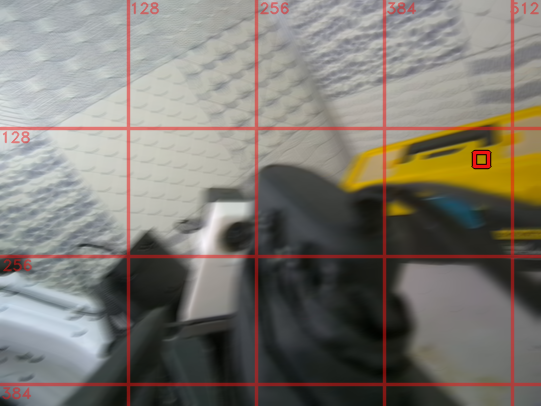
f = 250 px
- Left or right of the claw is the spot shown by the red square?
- right
